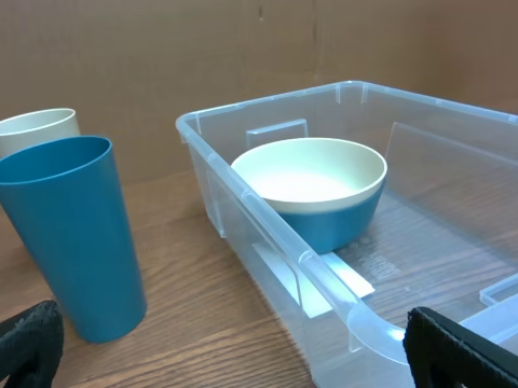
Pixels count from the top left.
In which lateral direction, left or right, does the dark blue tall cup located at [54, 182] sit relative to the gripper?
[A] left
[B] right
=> A
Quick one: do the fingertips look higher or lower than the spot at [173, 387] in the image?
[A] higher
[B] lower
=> A
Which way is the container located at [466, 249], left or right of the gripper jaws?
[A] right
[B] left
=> A
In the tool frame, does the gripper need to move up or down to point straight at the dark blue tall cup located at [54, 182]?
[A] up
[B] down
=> B
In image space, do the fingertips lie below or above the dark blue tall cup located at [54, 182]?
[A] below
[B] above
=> A
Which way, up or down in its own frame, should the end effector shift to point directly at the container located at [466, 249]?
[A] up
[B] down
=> B
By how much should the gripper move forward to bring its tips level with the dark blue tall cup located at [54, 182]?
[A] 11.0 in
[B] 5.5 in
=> B
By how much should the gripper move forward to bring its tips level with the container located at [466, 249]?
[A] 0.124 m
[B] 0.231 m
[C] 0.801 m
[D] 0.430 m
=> B
